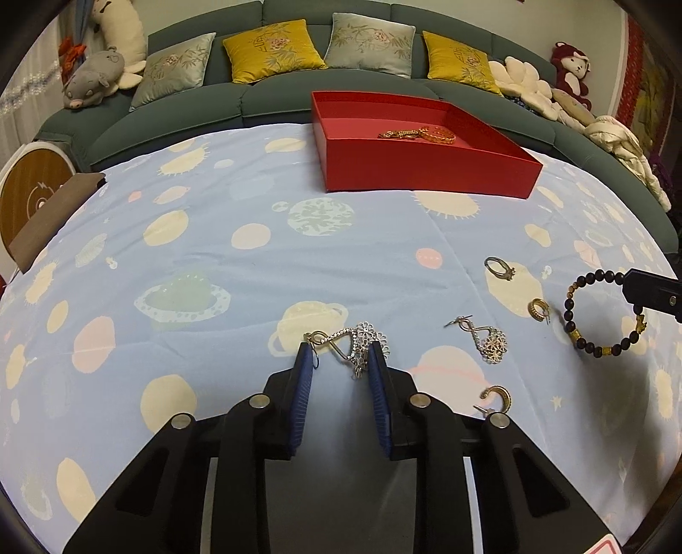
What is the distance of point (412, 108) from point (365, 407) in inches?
17.32

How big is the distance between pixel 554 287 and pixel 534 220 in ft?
0.308

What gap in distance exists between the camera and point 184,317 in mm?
135

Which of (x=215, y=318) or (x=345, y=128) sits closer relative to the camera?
(x=215, y=318)

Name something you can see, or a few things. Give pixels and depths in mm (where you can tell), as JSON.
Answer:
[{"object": "blue planet-print bench cloth", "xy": [213, 256], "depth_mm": 167}, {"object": "bracelet", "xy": [605, 315]}, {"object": "silver flower drop earring", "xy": [356, 343], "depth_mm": 131}]

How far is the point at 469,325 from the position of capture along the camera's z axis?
5.49 inches

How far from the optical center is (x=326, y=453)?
0.097 metres

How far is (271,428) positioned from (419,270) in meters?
0.130

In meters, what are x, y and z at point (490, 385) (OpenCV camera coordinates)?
(0.078, 0.052, 0.117)

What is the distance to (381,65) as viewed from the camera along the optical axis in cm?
88.3

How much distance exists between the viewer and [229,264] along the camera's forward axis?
0.534 ft

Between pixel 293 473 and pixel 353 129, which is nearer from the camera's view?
pixel 293 473

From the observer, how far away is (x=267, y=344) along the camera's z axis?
0.424 feet

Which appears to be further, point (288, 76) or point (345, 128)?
point (288, 76)

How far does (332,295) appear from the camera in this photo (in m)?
0.150

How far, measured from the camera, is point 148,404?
0.100 meters

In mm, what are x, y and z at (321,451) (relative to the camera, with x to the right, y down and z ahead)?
(-9, 71, 98)

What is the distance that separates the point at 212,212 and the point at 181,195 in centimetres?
6.0
